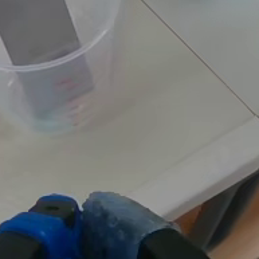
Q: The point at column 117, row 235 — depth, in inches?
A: Roughly 4.3in.
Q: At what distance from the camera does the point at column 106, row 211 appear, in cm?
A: Depth: 11.7cm.
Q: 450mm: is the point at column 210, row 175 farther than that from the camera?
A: no
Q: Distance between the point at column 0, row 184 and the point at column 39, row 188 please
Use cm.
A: Just about 2.5cm.
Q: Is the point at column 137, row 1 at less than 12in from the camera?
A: no
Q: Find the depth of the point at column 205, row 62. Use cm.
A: It's 37.0cm away.
